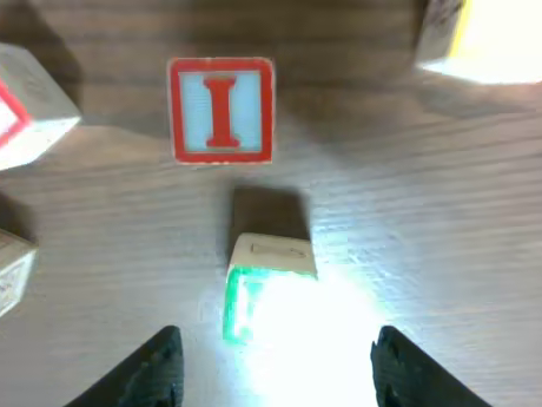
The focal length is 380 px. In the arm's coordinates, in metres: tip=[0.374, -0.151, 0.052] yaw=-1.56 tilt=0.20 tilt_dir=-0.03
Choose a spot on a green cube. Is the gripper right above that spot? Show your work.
Green cube: pixel (263, 289)
Going straight down, the gripper lands at: (271, 291)
Gap right in the image: about -0.003 m
Gap up in the image: about 0.000 m
Image right, in the arm's axes = (cos(yaw), sin(yaw)) = (cos(-1.56), sin(-1.56)) = (0.011, -1.000)
Image up, in the arm's axes = (-sin(yaw), cos(yaw)) = (1.000, 0.011)
Move = gap right * image right + gap up * image up = -0.003 * (0.011, -1.000) + 0.000 * (1.000, 0.011) = (0.000, 0.003) m
New position = tip + move = (0.374, -0.151) + (0.000, 0.003) = (0.374, -0.148) m
Distance to move = sqrt(0.000^2 + 0.003^2) = 0.003 m
Lined up (within 0.02 m)? 0.003 < 0.02, so yes
